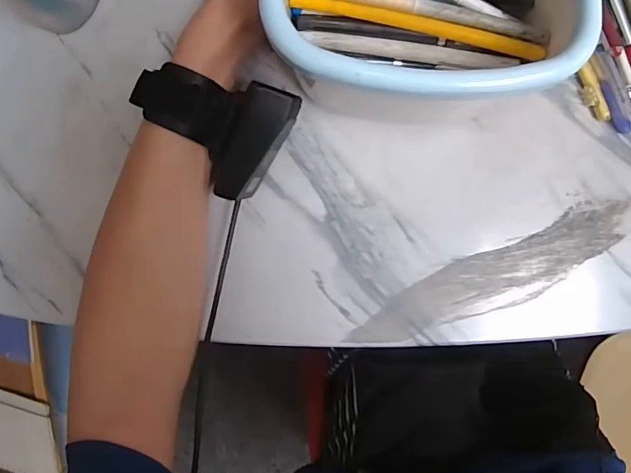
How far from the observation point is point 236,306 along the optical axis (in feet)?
1.095

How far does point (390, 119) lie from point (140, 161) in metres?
0.160

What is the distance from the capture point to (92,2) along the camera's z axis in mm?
325

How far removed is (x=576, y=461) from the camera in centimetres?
38.9

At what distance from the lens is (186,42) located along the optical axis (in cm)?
27.8

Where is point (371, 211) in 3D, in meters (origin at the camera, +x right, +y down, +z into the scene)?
(0.036, -0.016, 0.326)

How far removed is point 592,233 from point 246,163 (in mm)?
233

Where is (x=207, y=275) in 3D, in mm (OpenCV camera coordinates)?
(-68, 25, 321)

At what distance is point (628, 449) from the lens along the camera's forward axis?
0.587 m

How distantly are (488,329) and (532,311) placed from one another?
33 mm

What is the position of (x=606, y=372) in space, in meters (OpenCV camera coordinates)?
(0.376, 0.196, 0.597)

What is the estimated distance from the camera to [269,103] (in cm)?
28.8

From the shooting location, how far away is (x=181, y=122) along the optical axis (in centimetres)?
27.6

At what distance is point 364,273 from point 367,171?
64mm

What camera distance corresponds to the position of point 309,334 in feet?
1.091

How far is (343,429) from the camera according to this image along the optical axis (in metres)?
0.469
